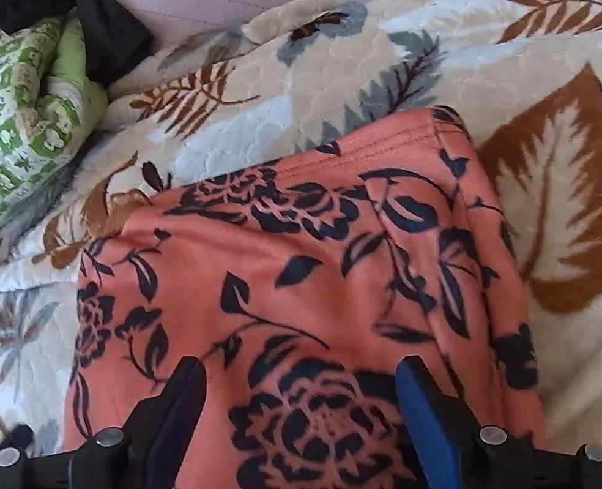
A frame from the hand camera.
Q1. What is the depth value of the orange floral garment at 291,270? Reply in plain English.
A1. Maybe 16.6 centimetres.

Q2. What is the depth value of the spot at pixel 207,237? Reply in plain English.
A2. Maybe 19.7 centimetres.

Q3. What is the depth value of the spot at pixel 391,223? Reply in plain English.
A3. Maybe 15.3 centimetres.

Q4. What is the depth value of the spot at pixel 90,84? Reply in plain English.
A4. Maybe 36.0 centimetres.

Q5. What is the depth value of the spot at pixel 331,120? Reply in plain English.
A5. Maybe 24.1 centimetres.

